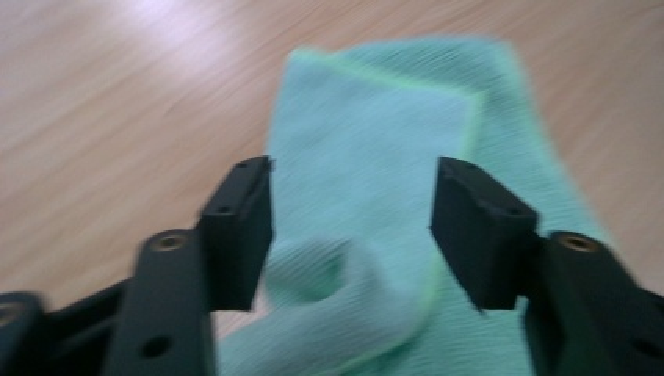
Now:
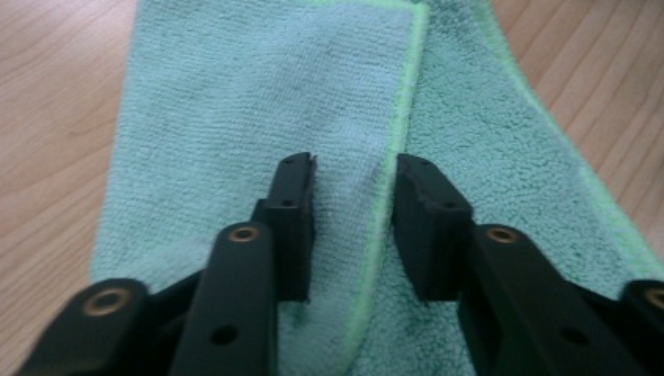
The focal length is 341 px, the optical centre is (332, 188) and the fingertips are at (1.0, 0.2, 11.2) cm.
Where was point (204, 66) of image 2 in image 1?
[324, 124]
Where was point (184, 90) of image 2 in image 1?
[309, 139]
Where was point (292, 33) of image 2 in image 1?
[385, 106]
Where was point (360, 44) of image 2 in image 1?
[434, 118]
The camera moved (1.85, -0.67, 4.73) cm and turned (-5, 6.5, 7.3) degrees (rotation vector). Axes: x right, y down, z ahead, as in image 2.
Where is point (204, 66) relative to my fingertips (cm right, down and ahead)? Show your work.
In image 1: (324, 124)
Lens distortion: small
With the camera's turn undone = (324, 124) rotated by (5, -6.5, -7.3) degrees = (274, 96)
Parallax in x = 274 − 204 = 70 px
Pixels from centre = 274 − 332 = -58 px
Depth = (focal length × move right − pixels from centre × move ahead) ÷ parallax = (341 × 1.85 − (-58) × 4.73) ÷ 70 = (630.85 − (-274.34)) ÷ 70 = 905.19 ÷ 70 = 12.9 cm
Right of the camera = (x − centre x) × depth ÷ focal length = (204 − 332) × 12.9 ÷ 341 = -4.8 cm
Down from the camera = (y − centre y) × depth ÷ focal length = (66 − 188) × 12.9 ÷ 341 = -4.6 cm
Offset = (right, down, depth) − fingertips = (-4.8, -4.6, 12.9) − (1.0, 0.2, 11.2) = (-5.8, -4.8, 1.7) cm
If I closed now, would that point be between the fingertips? no
